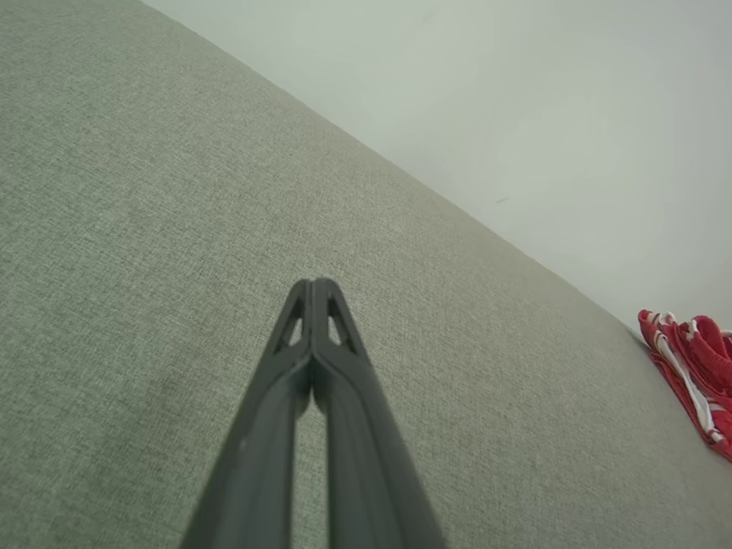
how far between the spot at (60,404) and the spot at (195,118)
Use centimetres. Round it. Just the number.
20
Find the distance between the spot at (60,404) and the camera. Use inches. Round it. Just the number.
5
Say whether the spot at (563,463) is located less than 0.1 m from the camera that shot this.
No.
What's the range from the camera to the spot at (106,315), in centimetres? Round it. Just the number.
15
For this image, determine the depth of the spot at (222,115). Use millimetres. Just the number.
282
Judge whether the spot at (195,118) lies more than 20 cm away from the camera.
Yes.
